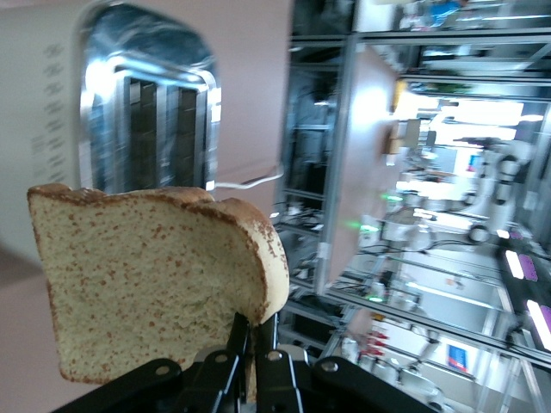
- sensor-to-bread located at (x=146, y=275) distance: 6.2 inches
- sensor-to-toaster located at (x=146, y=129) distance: 11.1 inches
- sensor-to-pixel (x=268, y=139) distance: 32.1 inches
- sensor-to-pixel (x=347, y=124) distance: 56.0 inches
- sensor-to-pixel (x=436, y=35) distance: 48.4 inches
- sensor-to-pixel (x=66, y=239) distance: 6.5 inches
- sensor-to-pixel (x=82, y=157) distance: 9.4 inches
